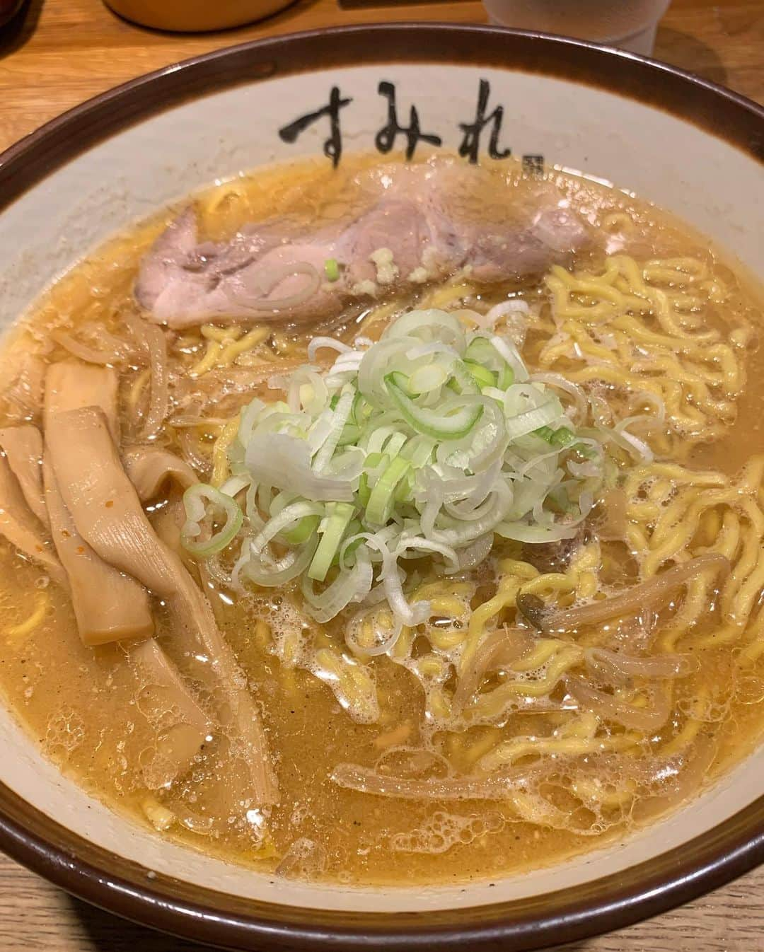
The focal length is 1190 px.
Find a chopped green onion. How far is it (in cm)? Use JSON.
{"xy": [396, 468], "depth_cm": 24.6}
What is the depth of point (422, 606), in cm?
24.8
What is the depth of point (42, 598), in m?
0.26
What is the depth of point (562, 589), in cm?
25.4
